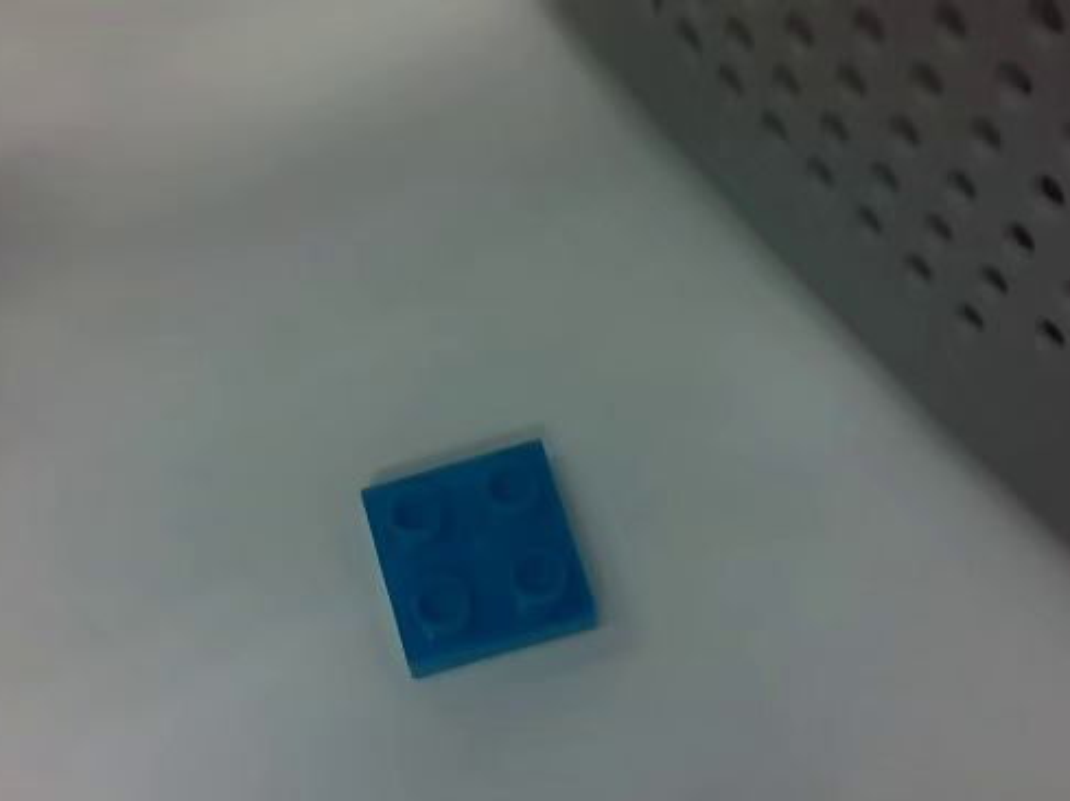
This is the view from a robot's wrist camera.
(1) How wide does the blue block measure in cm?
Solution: 3.1 cm
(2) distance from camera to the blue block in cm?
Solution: 21.6 cm
